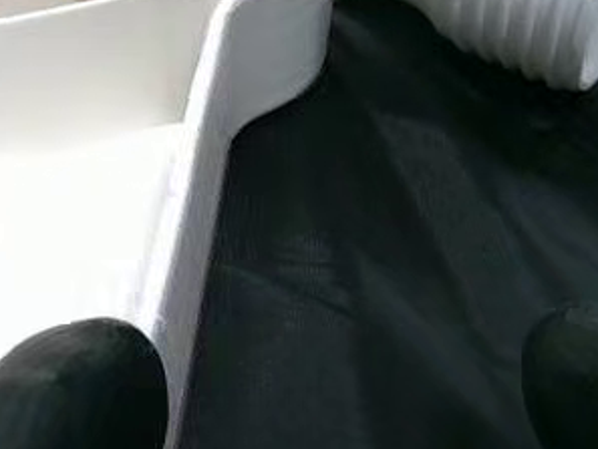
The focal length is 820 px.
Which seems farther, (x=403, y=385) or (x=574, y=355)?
(x=403, y=385)

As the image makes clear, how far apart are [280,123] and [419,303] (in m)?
0.06

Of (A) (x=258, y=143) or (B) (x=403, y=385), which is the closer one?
(B) (x=403, y=385)

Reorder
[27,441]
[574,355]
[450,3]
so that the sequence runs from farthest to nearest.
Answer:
[450,3]
[574,355]
[27,441]

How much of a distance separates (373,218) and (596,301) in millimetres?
46

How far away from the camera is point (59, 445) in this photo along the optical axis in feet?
0.23

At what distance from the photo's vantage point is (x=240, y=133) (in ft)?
0.62

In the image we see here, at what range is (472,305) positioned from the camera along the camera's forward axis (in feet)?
0.49

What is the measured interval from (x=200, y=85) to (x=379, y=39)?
2.95 inches

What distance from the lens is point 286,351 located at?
145 mm

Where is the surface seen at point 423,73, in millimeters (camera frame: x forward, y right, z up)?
(201, 30, 36)

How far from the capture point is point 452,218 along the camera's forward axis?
0.550 feet

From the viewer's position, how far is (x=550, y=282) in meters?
0.15

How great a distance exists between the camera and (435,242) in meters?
0.16

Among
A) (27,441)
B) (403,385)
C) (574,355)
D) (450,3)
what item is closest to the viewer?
(27,441)

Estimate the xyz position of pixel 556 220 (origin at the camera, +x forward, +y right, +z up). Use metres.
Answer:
(0.167, 0.052, 0.001)

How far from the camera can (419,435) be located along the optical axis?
130 millimetres

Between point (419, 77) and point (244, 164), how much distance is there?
4.9cm

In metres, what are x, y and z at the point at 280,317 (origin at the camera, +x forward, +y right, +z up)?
(0.152, -0.003, -0.017)

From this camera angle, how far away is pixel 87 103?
170mm

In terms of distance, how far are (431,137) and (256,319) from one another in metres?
0.06

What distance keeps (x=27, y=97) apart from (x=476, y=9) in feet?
0.32
